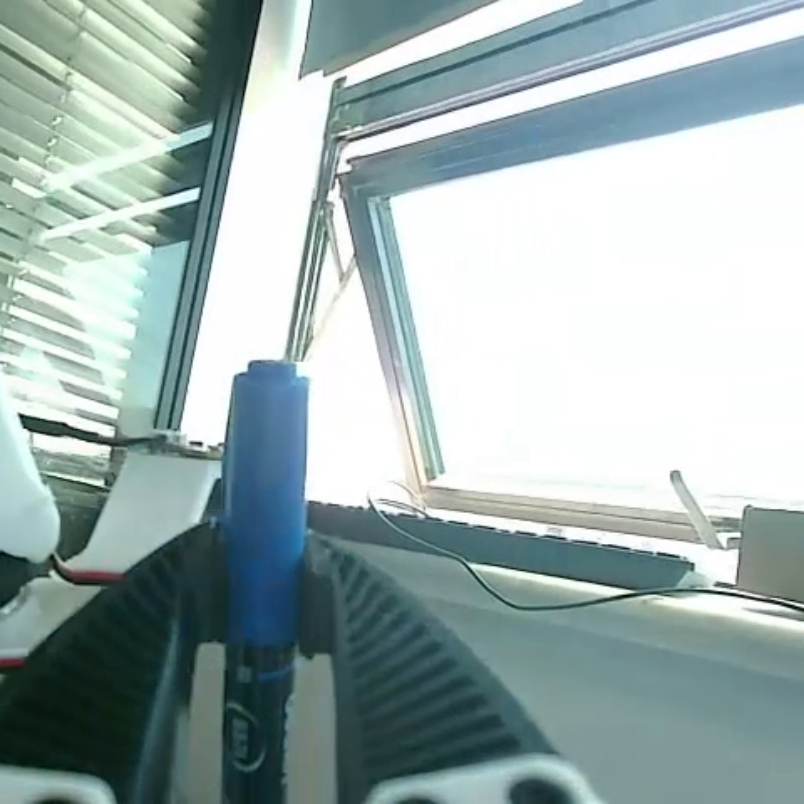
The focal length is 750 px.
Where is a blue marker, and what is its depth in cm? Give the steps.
Location: (263, 523)
Edges: (229, 582), (298, 583)
Apparent size = √((298 − 229)² + (583 − 582)²) = 69 px
True size ≈ 1.1 cm
Distance = focal length × true size ÷ apparent size = 750 × 1.1 ÷ 69 = 12.0 cm
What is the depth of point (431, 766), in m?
0.079
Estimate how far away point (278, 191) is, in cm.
90.9
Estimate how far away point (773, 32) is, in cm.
62.3
